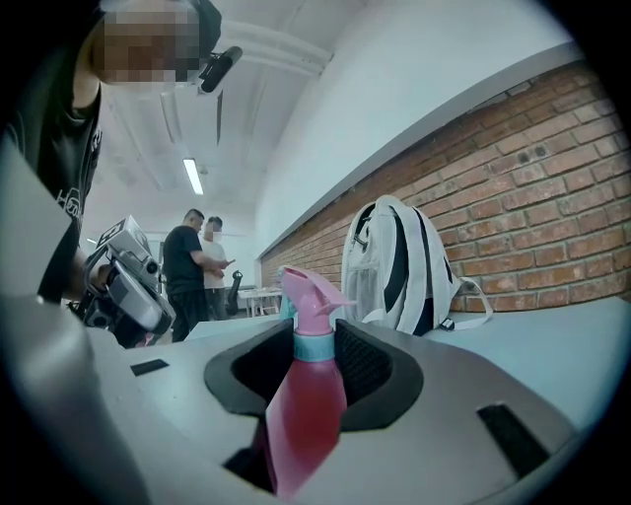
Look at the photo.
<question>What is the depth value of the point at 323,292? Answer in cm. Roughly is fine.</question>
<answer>The camera is 10 cm from the point at 323,292.</answer>
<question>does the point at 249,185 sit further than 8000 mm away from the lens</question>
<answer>No</answer>
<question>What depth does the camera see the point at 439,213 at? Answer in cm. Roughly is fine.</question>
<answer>I'd say 46 cm.</answer>
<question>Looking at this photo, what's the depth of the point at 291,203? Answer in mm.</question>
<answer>The point at 291,203 sits about 1434 mm away.</answer>
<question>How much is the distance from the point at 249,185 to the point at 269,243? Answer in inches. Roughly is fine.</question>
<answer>Roughly 77 in in a straight line.</answer>
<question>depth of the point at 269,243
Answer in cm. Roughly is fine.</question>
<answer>227 cm, roughly.</answer>
